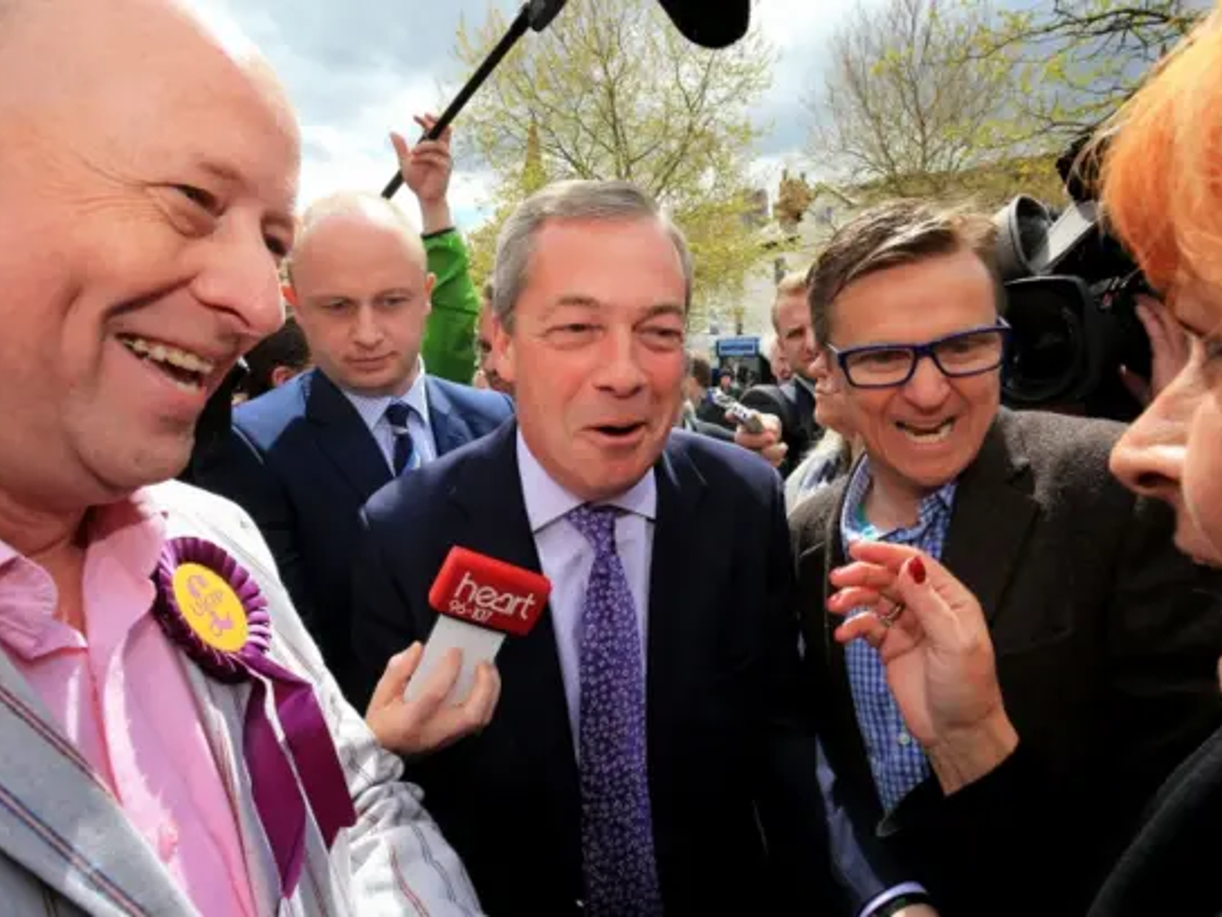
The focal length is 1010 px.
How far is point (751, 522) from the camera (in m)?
0.965
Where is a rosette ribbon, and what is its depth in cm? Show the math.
Pixel: (241, 655)
Edges: (183, 538), (326, 843)
Size in the image = √((326 − 183)² + (843 − 538)²) = 337 px
True size ≈ 20.2 cm
Distance = focal length × true size ÷ size in the image = 1010 × 20.2 ÷ 337 = 60.5 cm
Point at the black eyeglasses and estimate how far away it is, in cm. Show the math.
Pixel: (908, 358)
Edges: (839, 367), (1005, 344)
Size in the image = √((1005 − 839)² + (367 − 344)²) = 168 px
True size ≈ 15.3 cm
Distance = focal length × true size ÷ size in the image = 1010 × 15.3 ÷ 168 = 92.0 cm
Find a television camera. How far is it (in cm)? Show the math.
Pixel: (1070, 300)
Edges: (1059, 158), (1079, 412)
Size in the image = √((1079 − 1059)² + (412 − 158)²) = 255 px
True size ≈ 25.8 cm
Distance = focal length × true size ÷ size in the image = 1010 × 25.8 ÷ 255 = 102.2 cm
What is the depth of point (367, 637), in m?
0.892
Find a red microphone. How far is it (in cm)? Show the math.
Pixel: (477, 614)
Edges: (412, 697), (513, 565)
Size in the image = √((513 − 412)² + (697 − 565)²) = 166 px
True size ≈ 12.7 cm
Distance = focal length × true size ÷ size in the image = 1010 × 12.7 ÷ 166 = 77.3 cm
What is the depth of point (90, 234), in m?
0.486
